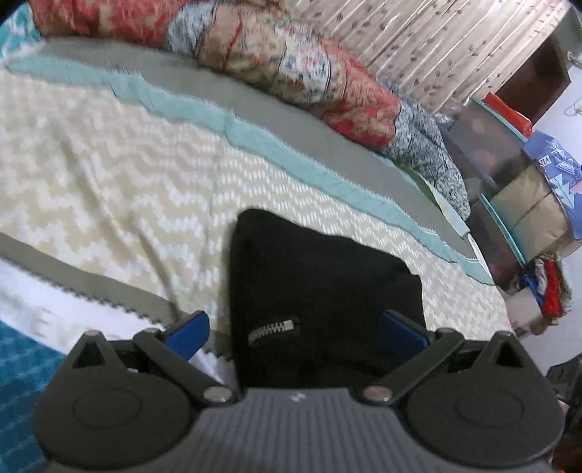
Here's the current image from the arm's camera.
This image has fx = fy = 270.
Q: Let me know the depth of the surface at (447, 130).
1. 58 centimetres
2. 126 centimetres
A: 2.
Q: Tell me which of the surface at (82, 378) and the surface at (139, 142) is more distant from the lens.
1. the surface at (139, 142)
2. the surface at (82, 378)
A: 1.
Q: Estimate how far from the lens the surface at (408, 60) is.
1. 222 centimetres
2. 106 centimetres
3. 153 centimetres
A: 2.
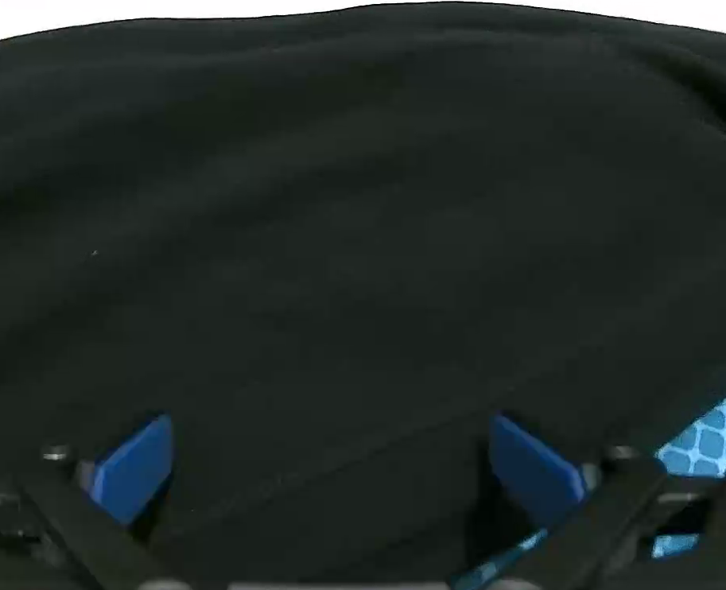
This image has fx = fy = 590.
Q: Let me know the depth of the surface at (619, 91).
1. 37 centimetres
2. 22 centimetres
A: 2.
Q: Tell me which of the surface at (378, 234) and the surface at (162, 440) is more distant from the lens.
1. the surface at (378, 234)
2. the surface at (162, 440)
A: 1.
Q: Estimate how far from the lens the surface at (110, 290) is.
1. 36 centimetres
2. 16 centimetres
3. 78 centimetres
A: 2.
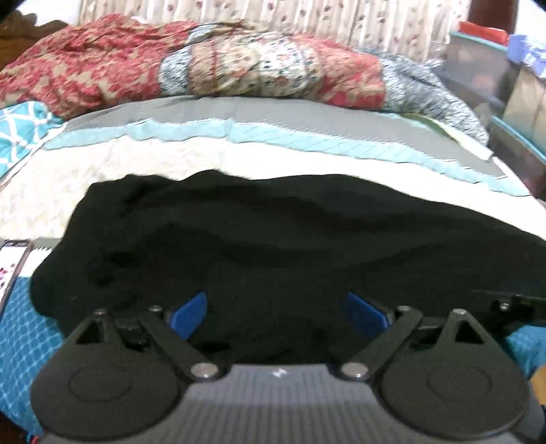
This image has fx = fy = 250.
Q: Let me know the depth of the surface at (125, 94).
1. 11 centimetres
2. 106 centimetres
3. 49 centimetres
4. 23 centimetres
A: 3.
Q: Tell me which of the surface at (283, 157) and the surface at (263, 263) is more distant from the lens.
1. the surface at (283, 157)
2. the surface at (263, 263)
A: 1.
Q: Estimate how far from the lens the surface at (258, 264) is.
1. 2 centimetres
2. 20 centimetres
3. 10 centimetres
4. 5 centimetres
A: 2.
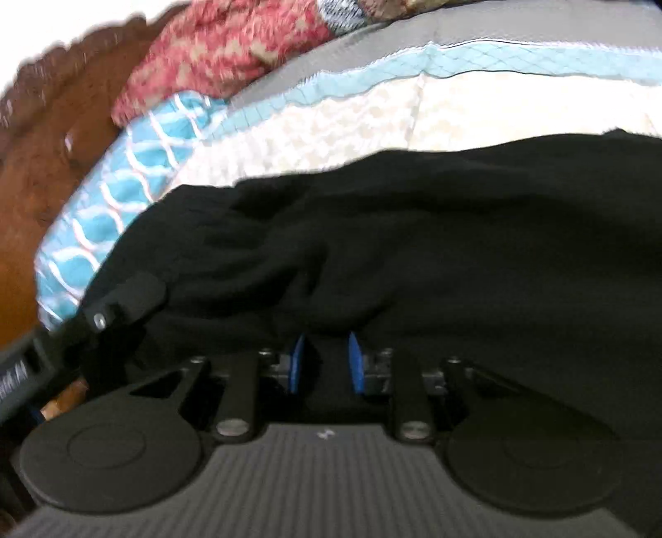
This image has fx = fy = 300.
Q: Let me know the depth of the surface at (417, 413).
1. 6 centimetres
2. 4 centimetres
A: 1.
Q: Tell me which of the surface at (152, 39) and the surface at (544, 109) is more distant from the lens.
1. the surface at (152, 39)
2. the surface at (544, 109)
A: 1.
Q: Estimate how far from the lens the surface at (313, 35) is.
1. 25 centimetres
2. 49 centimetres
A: 2.
